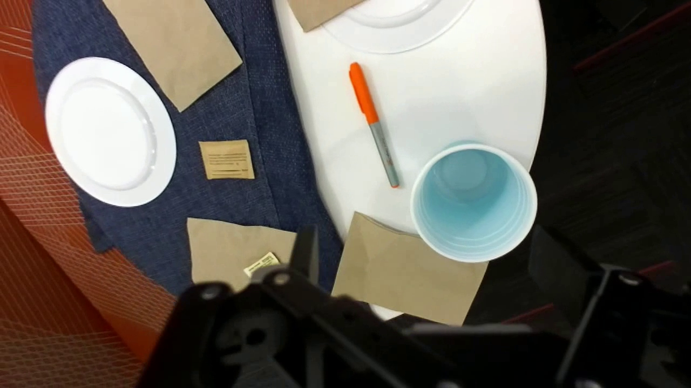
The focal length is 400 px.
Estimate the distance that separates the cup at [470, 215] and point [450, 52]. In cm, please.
about 16.1 cm

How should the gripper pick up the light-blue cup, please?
Please grip it gently by its sides or rim so that it isn't crushed.

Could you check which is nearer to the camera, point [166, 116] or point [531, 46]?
point [531, 46]

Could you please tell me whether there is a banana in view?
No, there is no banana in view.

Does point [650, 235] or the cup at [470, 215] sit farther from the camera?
point [650, 235]

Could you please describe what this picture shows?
Seen from above, a white surface and a dark blue cloth hold white plates, brown paper pieces, a small brown packet, a light-blue cup and an orange-and-grey pen, with dark gripper parts at the bottom edge.

